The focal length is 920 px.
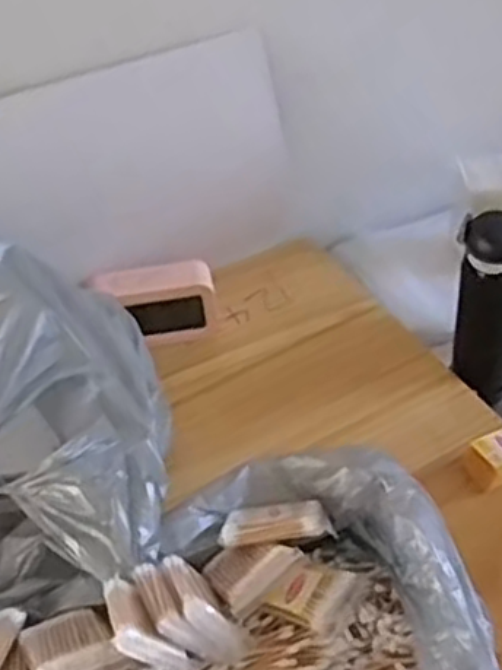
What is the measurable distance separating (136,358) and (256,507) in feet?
0.678

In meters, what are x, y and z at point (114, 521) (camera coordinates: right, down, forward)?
(-0.102, 0.140, 0.687)

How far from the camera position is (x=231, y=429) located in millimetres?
1006

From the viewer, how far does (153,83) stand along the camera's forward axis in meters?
1.092

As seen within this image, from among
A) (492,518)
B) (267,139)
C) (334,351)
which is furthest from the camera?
(267,139)

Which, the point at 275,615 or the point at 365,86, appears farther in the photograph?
the point at 365,86

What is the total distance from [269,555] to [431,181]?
614 millimetres

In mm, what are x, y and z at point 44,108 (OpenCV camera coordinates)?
(-240, -262, 1130)

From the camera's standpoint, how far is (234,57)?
1.048 metres

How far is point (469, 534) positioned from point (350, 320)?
296 mm

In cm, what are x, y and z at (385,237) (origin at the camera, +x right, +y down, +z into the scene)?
(17.2, -12.3, 116.8)

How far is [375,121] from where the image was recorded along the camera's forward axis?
110.2cm

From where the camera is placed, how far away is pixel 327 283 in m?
1.093

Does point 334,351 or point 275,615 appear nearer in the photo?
point 275,615

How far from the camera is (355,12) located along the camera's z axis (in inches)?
41.47

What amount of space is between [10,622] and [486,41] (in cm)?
85.9

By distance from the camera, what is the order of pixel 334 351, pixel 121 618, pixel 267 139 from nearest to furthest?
pixel 121 618
pixel 334 351
pixel 267 139

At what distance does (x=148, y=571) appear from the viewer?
0.676 meters

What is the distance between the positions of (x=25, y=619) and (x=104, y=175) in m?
0.639

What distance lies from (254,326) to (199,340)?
0.210 feet

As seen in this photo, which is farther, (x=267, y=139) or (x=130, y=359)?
(x=267, y=139)

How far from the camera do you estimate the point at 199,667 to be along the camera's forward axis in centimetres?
62.8

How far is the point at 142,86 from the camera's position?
109.9 cm
